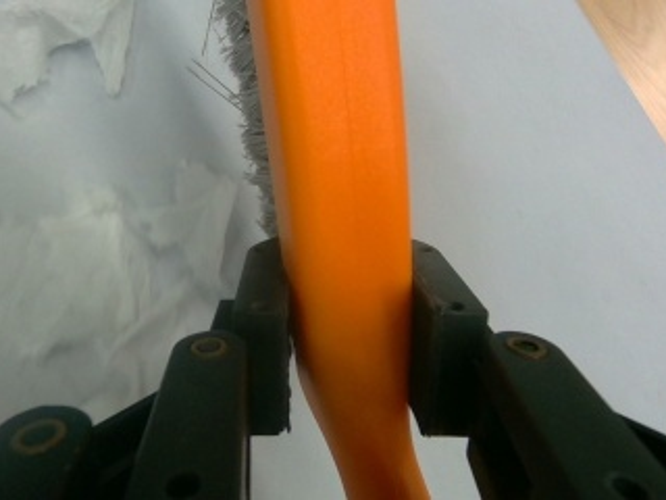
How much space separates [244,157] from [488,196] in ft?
0.374

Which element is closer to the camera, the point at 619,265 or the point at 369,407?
the point at 369,407

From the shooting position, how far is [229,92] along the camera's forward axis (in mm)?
185

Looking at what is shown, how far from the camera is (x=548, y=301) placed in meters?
0.220

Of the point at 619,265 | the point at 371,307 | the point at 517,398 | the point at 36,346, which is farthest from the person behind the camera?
the point at 619,265

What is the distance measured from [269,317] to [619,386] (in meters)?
0.218

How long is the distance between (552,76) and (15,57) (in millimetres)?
244

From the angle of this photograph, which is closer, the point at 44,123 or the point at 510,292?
the point at 44,123

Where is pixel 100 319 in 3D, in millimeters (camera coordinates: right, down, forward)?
(-85, 26, 160)

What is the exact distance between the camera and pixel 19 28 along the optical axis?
0.165 metres

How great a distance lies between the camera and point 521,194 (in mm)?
222

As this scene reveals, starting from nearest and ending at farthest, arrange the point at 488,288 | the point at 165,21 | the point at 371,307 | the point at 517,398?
1. the point at 517,398
2. the point at 371,307
3. the point at 165,21
4. the point at 488,288

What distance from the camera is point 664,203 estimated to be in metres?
0.248

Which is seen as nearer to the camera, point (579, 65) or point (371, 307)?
point (371, 307)

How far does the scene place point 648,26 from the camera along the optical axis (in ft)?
0.951

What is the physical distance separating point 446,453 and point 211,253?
13.0 cm

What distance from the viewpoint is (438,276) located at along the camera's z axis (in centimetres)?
8.9

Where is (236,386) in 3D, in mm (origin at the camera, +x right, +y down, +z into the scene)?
(-13, 19, 61)

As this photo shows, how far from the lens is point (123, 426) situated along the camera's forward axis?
0.063 metres

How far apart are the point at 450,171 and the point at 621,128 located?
105mm

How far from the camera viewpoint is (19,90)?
0.532 ft

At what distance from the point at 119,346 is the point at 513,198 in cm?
18.4

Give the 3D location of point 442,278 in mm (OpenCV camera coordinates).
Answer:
(20, 5, 87)
